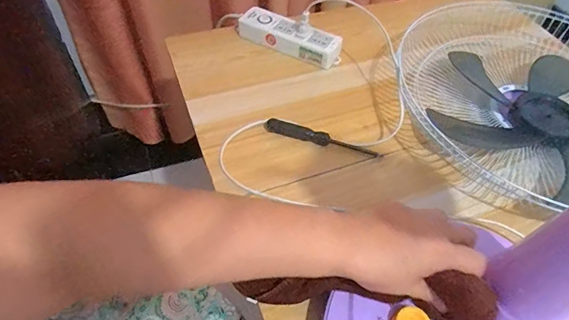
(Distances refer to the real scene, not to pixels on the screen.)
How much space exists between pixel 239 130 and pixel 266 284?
8.79 inches

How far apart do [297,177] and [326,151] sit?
0.197 ft

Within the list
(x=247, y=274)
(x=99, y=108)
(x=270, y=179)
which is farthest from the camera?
(x=99, y=108)

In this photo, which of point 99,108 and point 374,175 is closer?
point 374,175

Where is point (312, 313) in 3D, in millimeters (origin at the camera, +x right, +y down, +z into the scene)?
(29, 154, 382)

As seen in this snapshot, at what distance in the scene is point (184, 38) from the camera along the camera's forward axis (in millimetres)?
663

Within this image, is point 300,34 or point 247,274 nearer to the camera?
point 247,274

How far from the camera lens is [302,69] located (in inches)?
24.23

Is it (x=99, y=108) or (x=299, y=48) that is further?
(x=99, y=108)

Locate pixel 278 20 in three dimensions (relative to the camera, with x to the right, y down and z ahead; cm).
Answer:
(-0.9, -23.1, 64.6)

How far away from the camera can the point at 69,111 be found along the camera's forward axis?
41.50 inches

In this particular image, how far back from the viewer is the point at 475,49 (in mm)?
653

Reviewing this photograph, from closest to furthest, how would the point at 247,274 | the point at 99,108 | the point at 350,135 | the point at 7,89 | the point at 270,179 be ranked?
1. the point at 247,274
2. the point at 270,179
3. the point at 350,135
4. the point at 7,89
5. the point at 99,108

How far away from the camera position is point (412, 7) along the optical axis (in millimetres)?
749

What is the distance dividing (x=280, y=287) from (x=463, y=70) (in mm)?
454

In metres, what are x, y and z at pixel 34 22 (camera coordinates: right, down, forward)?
(-0.518, -0.286, 0.838)

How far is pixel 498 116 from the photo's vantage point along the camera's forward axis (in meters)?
0.550

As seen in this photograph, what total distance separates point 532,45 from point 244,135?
53.8 centimetres

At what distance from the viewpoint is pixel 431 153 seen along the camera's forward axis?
1.707ft

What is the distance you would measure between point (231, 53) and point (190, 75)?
8.1 cm

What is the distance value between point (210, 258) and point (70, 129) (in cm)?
98.5

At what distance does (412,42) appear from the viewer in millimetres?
625

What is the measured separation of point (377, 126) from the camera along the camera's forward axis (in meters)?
0.553
